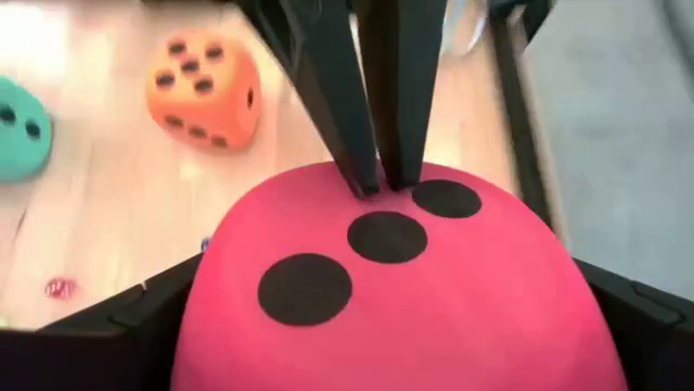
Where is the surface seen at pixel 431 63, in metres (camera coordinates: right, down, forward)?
(0.021, -0.032, 0.086)

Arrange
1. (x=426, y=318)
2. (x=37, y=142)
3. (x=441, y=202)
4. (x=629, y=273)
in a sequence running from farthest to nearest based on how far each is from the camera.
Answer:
1. (x=629, y=273)
2. (x=37, y=142)
3. (x=441, y=202)
4. (x=426, y=318)

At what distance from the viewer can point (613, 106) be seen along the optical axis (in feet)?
4.406

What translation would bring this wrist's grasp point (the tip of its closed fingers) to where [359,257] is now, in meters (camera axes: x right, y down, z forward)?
(-0.008, -0.006, -0.039)

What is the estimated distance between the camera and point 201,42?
30.1 centimetres

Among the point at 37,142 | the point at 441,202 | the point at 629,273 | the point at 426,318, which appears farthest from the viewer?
the point at 629,273

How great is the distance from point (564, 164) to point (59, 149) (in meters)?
1.413

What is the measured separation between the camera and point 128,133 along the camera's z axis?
14.28 inches

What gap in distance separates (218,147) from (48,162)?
6.87 inches

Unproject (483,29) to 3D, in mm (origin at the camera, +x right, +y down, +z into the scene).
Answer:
(159, -189, 403)

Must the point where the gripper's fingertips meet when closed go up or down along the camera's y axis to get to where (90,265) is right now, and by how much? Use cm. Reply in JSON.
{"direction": "down", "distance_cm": 4.7}

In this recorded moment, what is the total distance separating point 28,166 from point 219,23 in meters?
0.245

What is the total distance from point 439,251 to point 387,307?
0.017 metres

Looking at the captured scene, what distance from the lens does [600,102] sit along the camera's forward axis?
134.7 centimetres

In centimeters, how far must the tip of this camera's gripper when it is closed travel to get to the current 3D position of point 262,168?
26.4

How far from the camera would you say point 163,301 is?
0.067m

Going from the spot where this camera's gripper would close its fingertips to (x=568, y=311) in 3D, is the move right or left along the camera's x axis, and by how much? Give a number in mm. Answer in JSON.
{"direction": "right", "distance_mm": 30}

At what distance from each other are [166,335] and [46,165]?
391 millimetres

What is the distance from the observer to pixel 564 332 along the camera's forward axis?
0.060 meters

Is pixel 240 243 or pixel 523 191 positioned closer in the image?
pixel 240 243

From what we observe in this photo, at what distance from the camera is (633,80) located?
1.384 m

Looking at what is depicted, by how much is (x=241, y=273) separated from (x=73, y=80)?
1.448 feet

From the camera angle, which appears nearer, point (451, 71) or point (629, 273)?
point (451, 71)

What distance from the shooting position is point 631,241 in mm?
1172

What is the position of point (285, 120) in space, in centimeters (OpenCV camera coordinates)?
(-6.2, -7.8, 37.0)

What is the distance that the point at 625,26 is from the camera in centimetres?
146.7

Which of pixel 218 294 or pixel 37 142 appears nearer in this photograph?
pixel 218 294
